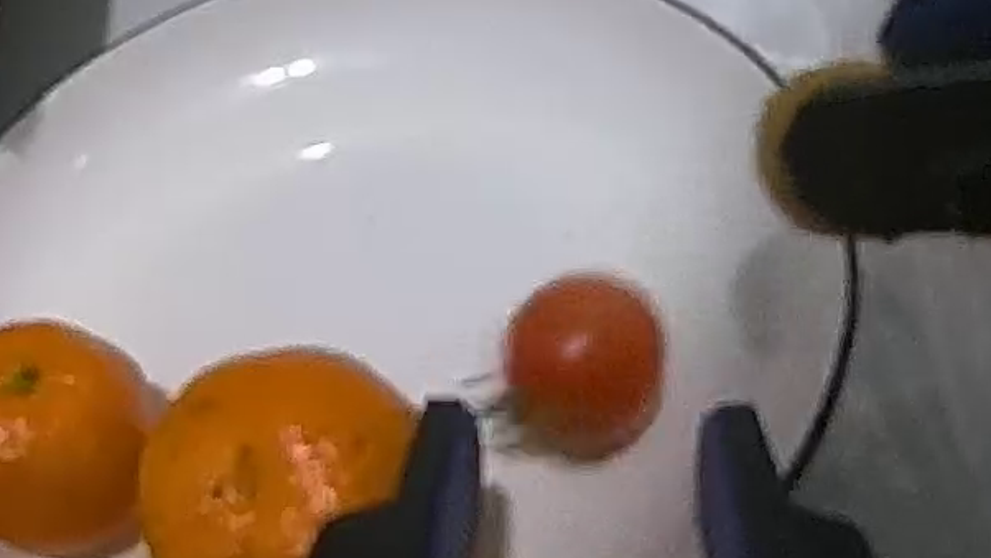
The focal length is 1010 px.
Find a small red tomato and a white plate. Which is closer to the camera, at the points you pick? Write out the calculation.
Small red tomato: at (581, 358), depth ≈ 15.1 cm
White plate: at (341, 144), depth ≈ 22.2 cm
Depths: 15.1 < 22.2
Answer: small red tomato
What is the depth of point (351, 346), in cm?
18.4
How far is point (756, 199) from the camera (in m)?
0.184
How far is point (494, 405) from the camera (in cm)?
17.0
